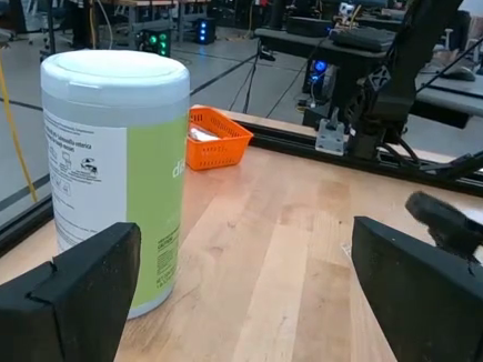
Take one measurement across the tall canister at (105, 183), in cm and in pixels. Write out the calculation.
Real size ≈ 9.8 cm
Opposite edges: (51, 183), (182, 183)
Apparent size = 182 - 51 = 131 px
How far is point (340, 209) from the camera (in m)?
0.52
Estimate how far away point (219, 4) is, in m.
5.19
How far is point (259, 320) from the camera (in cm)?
33.2
